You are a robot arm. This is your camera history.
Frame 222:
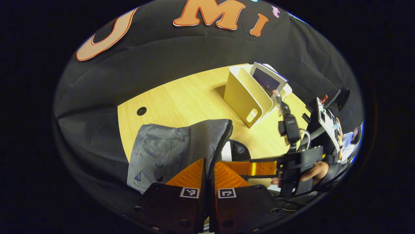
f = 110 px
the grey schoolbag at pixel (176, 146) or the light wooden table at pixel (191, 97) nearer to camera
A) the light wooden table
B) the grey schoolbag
B)

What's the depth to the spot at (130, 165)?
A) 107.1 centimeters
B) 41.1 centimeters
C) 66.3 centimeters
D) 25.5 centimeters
D)

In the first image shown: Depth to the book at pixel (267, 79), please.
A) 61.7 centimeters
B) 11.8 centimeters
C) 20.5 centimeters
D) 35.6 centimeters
D)

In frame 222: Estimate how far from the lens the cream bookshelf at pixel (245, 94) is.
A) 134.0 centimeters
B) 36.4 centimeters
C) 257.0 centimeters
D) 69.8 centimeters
B)

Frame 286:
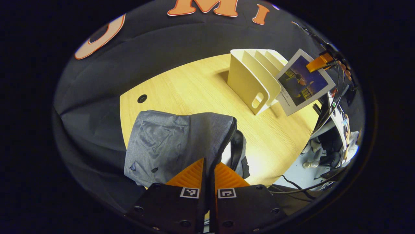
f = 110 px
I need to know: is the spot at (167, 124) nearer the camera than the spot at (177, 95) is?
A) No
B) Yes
B)

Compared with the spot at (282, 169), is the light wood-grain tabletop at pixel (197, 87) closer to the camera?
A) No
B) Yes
A)

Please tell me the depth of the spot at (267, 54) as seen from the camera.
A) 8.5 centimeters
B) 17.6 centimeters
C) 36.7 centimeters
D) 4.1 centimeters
C)

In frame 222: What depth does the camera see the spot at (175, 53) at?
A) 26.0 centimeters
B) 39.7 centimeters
B)

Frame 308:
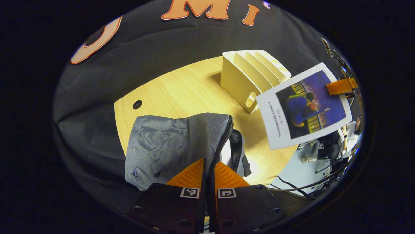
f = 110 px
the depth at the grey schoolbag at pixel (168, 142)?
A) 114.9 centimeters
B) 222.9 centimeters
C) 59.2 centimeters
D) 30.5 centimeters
D)

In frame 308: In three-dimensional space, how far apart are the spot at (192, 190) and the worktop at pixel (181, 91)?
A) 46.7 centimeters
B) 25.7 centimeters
A)

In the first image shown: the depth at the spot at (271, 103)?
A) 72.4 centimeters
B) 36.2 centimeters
B)

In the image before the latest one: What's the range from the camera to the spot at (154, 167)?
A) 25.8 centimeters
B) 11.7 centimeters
A)

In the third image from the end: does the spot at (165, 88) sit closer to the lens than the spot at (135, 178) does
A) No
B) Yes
A)

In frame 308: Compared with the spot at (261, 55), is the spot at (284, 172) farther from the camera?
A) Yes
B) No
B)

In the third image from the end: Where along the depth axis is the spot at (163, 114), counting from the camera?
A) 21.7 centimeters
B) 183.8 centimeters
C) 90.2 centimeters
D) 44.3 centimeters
D)

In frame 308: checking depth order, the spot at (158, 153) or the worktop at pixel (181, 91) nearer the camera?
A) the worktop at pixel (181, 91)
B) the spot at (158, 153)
B)

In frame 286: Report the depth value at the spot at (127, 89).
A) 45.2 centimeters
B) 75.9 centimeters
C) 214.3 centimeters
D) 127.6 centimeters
A)

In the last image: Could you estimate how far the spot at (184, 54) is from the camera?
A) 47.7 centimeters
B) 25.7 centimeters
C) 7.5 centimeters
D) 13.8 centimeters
A)

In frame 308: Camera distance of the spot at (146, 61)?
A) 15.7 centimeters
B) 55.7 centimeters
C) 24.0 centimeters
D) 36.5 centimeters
D)

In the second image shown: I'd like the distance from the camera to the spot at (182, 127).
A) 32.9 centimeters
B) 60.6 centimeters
A)

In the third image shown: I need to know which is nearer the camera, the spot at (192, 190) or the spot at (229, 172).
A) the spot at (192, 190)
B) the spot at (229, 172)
A)

